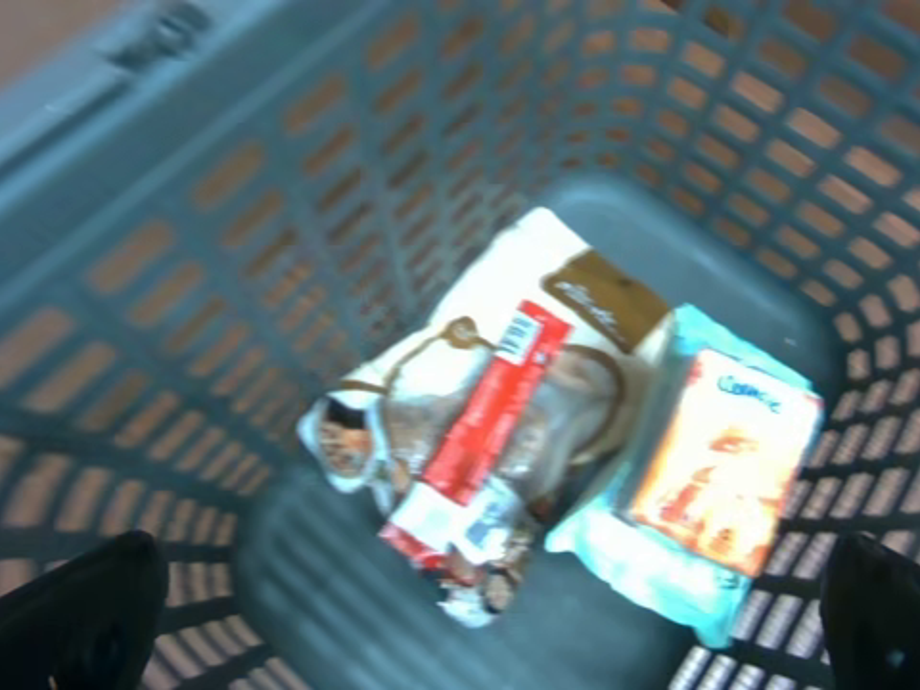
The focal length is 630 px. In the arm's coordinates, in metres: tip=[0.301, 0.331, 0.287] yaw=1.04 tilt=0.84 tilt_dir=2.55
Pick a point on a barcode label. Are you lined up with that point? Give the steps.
Barcode label: at (524, 328)
Spot straight below the gripper: (447, 589)
Error right in the image ≈ 0.039 m
Error up in the image ≈ 0.142 m
Image right, in the arm's axes = (cos(yaw), sin(yaw)) = (cos(1.04), sin(1.04)) = (0.506, 0.862)
Image up, in the arm's axes = (-sin(yaw), cos(yaw)) = (-0.862, 0.506)
Move = error right * image right + error up * image up = 0.039 * (0.506, 0.862) + 0.142 * (-0.862, 0.506) = (-0.103, 0.105) m
Goal = tip + move = (0.301, 0.331) + (-0.103, 0.105) = (0.198, 0.436) m
Length of the move = sqrt((-0.103)^2 + 0.105^2) = 0.147 m
Lined up (within 0.02 m)? 0.147 >= 0.02, so no
